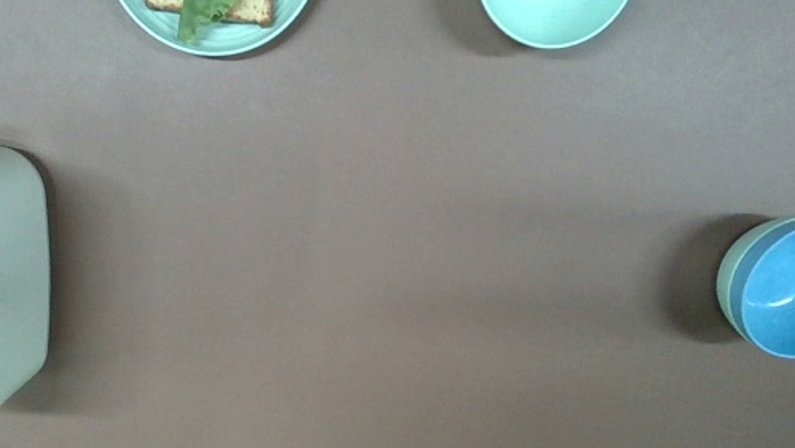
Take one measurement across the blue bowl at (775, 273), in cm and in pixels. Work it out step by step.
Real span ≈ 12.8 cm
Edge pixels: (773, 220), (773, 354)
Span in the image = 354 - 220 = 134 px
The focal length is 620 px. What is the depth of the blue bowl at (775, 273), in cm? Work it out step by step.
Distance from the camera = focal length * real span / span in the image = 620 * 12.8 / 134 = 59.2 cm
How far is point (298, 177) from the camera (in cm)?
61.4
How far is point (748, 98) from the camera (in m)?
0.58
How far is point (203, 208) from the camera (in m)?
0.62
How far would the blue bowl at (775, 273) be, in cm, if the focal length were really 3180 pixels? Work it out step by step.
Distance from the camera = focal length * real span / span in the image = 3180 * 12.8 / 134 = 303.8 cm
